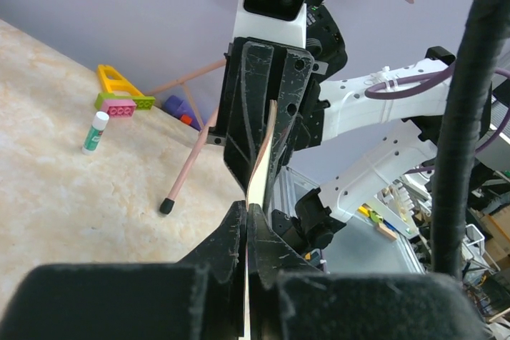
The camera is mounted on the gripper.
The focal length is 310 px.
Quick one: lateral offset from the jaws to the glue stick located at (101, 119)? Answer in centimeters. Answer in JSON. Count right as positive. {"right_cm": -22.6}
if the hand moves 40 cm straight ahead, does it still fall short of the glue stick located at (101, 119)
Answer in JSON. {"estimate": false}
